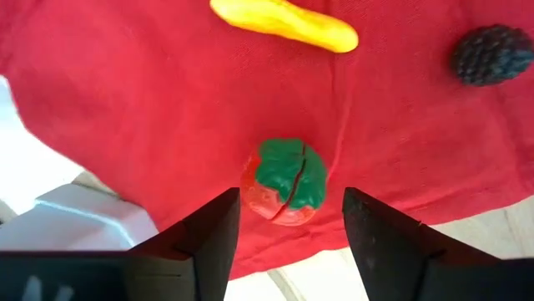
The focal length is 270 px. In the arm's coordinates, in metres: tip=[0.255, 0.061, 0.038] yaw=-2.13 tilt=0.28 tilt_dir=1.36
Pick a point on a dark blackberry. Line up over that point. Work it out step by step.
Dark blackberry: pixel (492, 54)
Where the gripper would land: (297, 190)
Gap right in the image ≈ 0.064 m
Gap up in the image ≈ 0.056 m
Image right, in the arm's axes = (cos(yaw), sin(yaw)) = (cos(-2.13), sin(-2.13)) = (-0.531, -0.848)
Image up, in the arm's axes = (-sin(yaw), cos(yaw)) = (0.848, -0.531)
Move = gap right × image right + gap up × image up = 0.064 × (-0.531, -0.848) + 0.056 × (0.848, -0.531) = (0.014, -0.084) m
New position = tip + move = (0.255, 0.061) + (0.014, -0.084) = (0.269, -0.023) m
Length of the move = √(0.014² + (-0.084)²) = 0.085 m
Lined up before the move (within 0.02 m)? 0.085 ≥ 0.02, so no
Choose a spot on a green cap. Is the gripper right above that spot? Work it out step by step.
Green cap: pixel (284, 181)
Where the gripper would land: (297, 190)
Gap right in the image ≈ -0.006 m
Gap up in the image ≈ 0.003 m
Image right, in the arm's axes = (cos(yaw), sin(yaw)) = (cos(-2.13), sin(-2.13)) = (-0.531, -0.848)
Image up, in the arm's axes = (-sin(yaw), cos(yaw)) = (0.848, -0.531)
Move = gap right × image right + gap up × image up = -0.006 × (-0.531, -0.848) + 0.003 × (0.848, -0.531) = (0.006, 0.003) m
New position = tip + move = (0.255, 0.061) + (0.006, 0.003) = (0.261, 0.064) m
Length of the move = √(0.006² + 0.003²) = 0.007 m
Lined up (within 0.02 m)? 0.007 < 0.02, so yes
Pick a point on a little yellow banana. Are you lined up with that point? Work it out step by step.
Little yellow banana: pixel (284, 24)
Where the gripper would land: (297, 190)
Gap right in the image ≈ -0.013 m
Gap up in the image ≈ 0.065 m
Image right, in the arm's axes = (cos(yaw), sin(yaw)) = (cos(-2.13), sin(-2.13)) = (-0.531, -0.848)
Image up, in the arm's axes = (-sin(yaw), cos(yaw)) = (0.848, -0.531)
Move = gap right × image right + gap up × image up = -0.013 × (-0.531, -0.848) + 0.065 × (0.848, -0.531) = (0.062, -0.023) m
New position = tip + move = (0.255, 0.061) + (0.062, -0.023) = (0.317, 0.038) m
Length of the move = √(0.062² + (-0.023)²) = 0.066 m
Lined up (within 0.02 m)? 0.066 ≥ 0.02, so no
